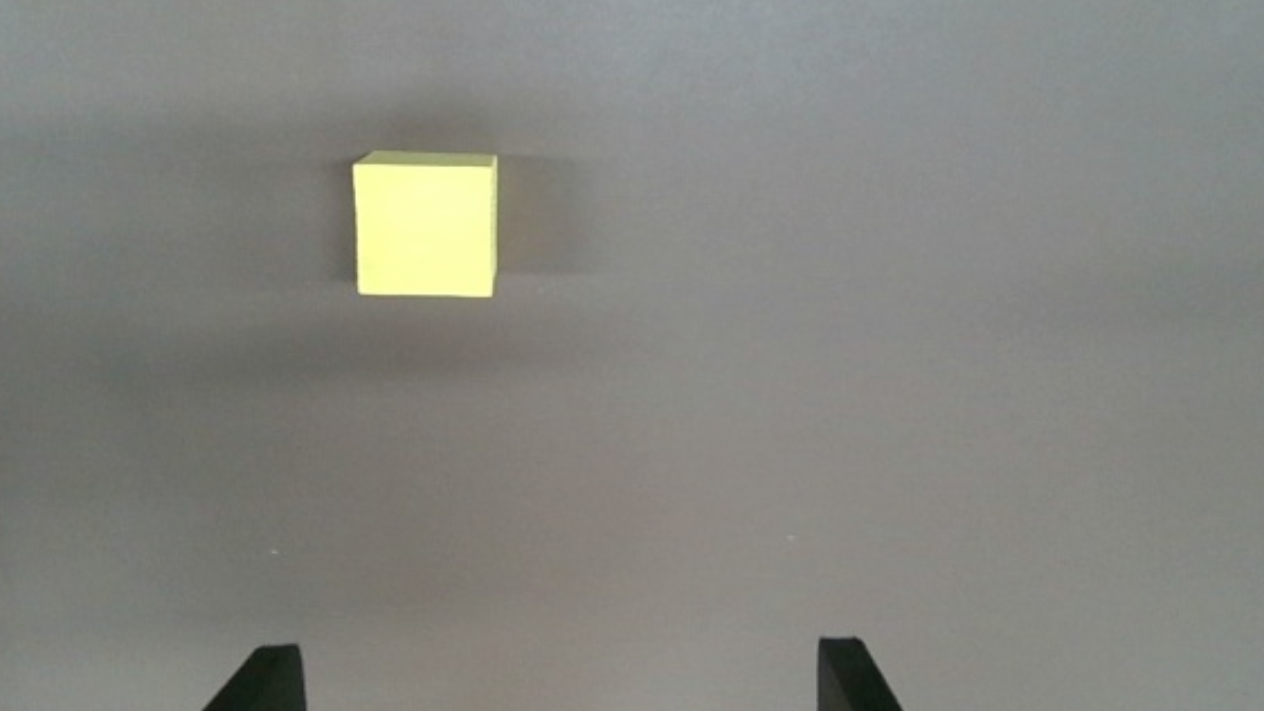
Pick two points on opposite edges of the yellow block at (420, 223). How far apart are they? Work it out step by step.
Physical span ≈ 6.2 cm
Opposite edges: (356, 223), (495, 223)
Apparent span = 495 - 356 = 139 px
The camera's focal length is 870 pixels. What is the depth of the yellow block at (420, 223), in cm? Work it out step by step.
Depth = focal length * physical span / apparent span = 870 * 6.2 / 139 = 38.8 cm
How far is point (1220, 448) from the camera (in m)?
0.531
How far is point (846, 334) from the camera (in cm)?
49.0
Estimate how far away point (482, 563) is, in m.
0.518
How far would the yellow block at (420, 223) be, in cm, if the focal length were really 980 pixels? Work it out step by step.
Depth = focal length * physical span / apparent span = 980 * 6.2 / 139 = 43.7 cm
